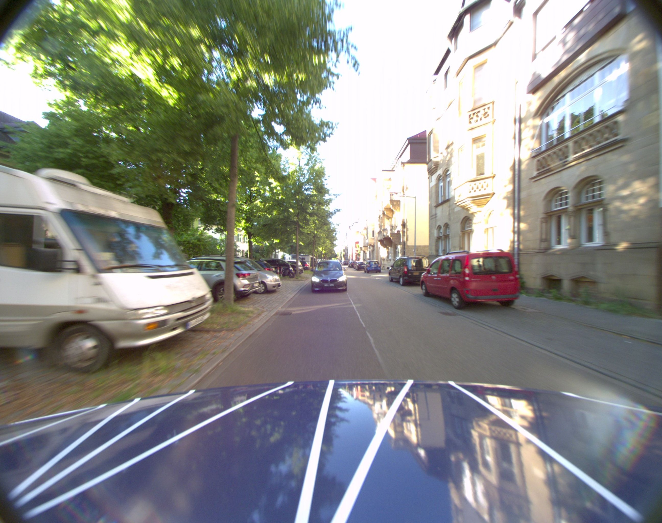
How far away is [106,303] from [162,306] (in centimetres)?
63

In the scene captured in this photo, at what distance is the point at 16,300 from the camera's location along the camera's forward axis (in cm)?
273

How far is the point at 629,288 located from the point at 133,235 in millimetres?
11131

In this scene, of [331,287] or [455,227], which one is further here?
[455,227]

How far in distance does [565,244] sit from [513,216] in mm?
2183

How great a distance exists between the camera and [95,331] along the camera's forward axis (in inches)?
112

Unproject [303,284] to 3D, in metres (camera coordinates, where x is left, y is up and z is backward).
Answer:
(1.95, -1.40, -15.79)

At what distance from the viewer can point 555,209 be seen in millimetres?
8387

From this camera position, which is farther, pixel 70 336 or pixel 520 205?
pixel 520 205

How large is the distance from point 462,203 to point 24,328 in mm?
14470

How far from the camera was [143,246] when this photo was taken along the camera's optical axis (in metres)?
3.86

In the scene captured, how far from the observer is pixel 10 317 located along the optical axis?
2.74 m

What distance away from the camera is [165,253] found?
4531mm

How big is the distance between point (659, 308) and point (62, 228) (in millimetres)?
11471

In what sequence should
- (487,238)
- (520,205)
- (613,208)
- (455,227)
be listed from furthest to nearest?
(455,227), (487,238), (520,205), (613,208)

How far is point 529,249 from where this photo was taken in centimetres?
916

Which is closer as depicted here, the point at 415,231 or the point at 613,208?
the point at 613,208

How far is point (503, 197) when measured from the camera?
10.2m

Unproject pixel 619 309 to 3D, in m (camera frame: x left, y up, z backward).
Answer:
(-7.47, -1.18, -6.04)

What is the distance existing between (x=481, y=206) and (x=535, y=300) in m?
5.12

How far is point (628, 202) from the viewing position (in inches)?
238

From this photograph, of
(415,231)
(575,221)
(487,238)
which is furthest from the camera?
(415,231)

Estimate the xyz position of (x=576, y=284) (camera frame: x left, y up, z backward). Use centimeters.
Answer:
(-774, -64, -738)
